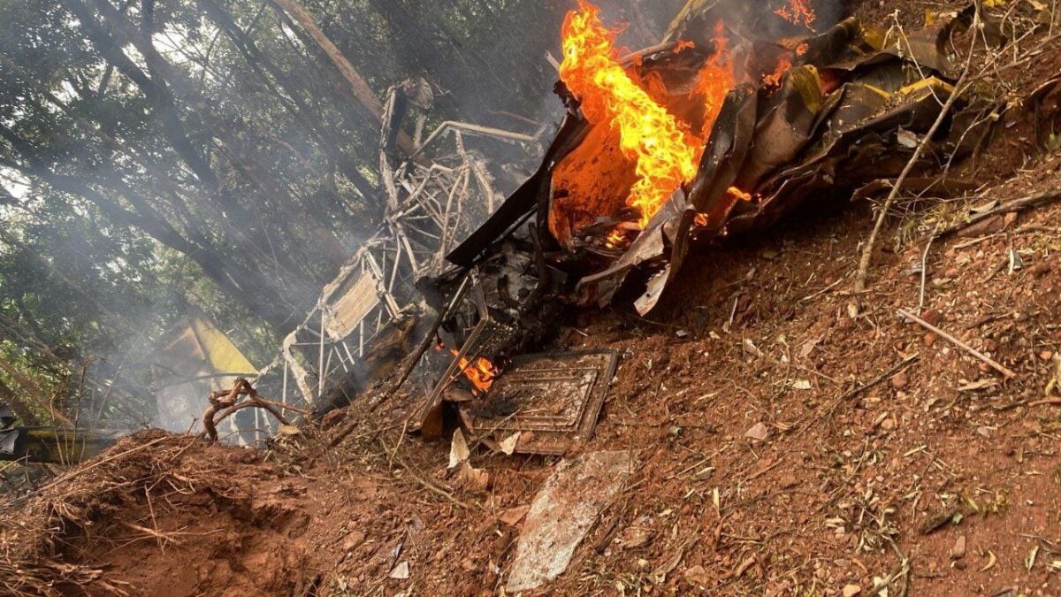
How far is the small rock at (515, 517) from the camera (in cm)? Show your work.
Edge pixels: (498, 517), (528, 510)
Real span: about 24.3 cm
Apparent span = sqrt((528 - 498)^2 + (517 - 510)^2) = 31 px
Focal length: about 570 px
Distance = focal length * real span / apparent span = 570 * 24.3 / 31 = 446.8 cm
